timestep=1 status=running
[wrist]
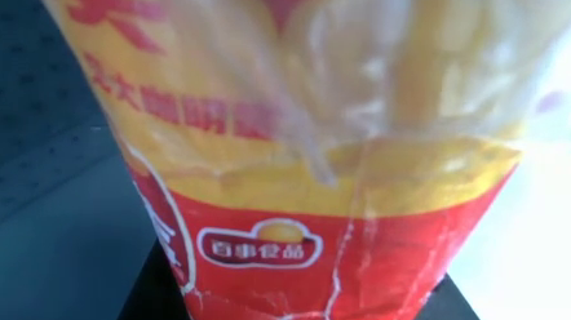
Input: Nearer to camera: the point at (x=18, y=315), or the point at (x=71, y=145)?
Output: The point at (x=18, y=315)
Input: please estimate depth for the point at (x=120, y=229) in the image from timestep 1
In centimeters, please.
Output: About 36.1 cm
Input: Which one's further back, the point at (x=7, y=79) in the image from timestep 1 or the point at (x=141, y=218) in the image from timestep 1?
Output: The point at (x=141, y=218) in the image from timestep 1
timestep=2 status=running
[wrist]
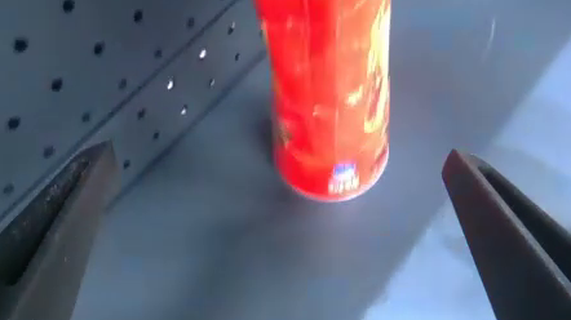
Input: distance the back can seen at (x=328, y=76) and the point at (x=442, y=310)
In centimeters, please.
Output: About 12.9 cm
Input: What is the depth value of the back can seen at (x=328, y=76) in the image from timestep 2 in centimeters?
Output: About 17.1 cm
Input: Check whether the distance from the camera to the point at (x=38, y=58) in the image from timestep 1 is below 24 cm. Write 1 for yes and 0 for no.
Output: 0
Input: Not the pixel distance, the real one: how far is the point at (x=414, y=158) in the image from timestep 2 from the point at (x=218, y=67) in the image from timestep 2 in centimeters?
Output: About 12.9 cm
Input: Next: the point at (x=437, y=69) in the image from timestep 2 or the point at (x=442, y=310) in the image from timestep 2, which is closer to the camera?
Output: The point at (x=442, y=310) in the image from timestep 2
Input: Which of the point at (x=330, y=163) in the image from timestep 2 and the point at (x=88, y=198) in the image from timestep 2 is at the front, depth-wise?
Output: The point at (x=88, y=198) in the image from timestep 2
